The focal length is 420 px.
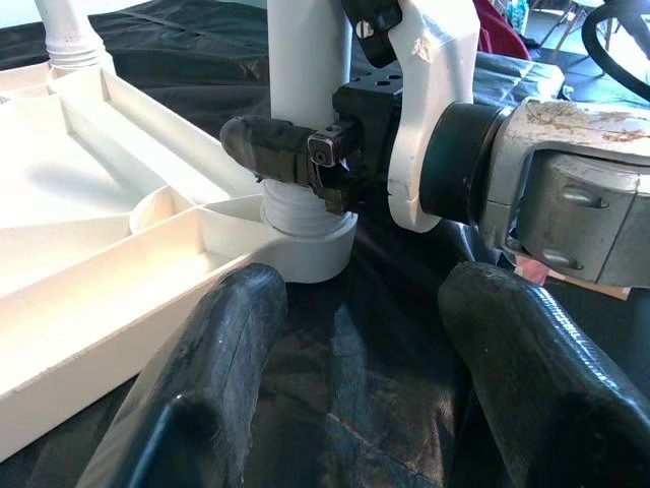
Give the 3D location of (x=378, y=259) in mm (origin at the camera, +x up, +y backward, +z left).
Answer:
(-8, -222, -26)

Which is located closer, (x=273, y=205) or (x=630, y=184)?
(x=630, y=184)

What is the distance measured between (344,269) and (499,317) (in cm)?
14.6

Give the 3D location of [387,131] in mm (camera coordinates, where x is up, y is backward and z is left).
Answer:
(39, -145, -20)

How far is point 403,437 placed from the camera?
159mm

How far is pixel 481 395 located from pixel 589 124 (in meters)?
0.090

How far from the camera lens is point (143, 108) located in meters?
0.302

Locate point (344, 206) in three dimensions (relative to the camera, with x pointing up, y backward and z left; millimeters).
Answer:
(14, -160, -6)

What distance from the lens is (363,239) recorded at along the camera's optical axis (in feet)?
0.755

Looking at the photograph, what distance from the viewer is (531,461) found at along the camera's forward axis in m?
0.066

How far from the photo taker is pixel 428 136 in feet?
0.461

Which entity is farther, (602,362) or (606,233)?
(606,233)

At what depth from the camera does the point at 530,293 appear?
0.243 ft

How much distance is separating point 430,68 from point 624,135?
0.059 m

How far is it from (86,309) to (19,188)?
0.132 m

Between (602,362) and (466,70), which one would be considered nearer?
(602,362)

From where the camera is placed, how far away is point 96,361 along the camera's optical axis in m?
0.146

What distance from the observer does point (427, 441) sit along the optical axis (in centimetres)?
15.9

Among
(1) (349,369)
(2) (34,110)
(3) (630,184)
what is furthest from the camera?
(2) (34,110)

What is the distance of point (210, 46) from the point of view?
1.497ft

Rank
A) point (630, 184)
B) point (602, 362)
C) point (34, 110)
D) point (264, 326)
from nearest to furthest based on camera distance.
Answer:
point (602, 362)
point (264, 326)
point (630, 184)
point (34, 110)

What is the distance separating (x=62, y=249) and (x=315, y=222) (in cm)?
12.0

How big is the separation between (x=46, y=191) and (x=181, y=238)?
0.115m
